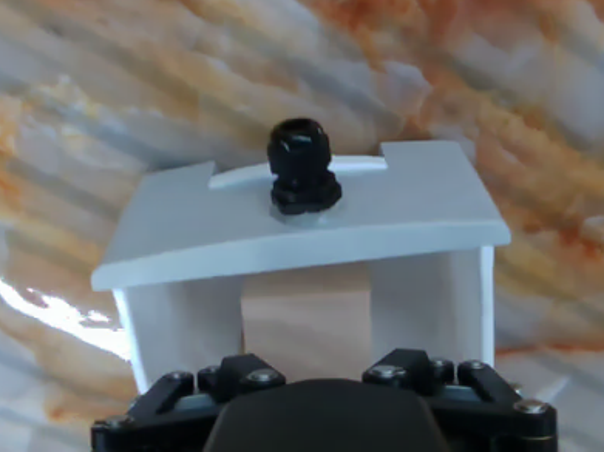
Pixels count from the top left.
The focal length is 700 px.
Query: If this image were a map with north pointing up, which of the black knob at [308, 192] or the small tan wooden block at [303, 304] would lie further north?
Result: the black knob
Query: If this picture were rotated 90 degrees clockwise, which of the black knob or the small tan wooden block at [303, 304] would be further left?
Result: the small tan wooden block
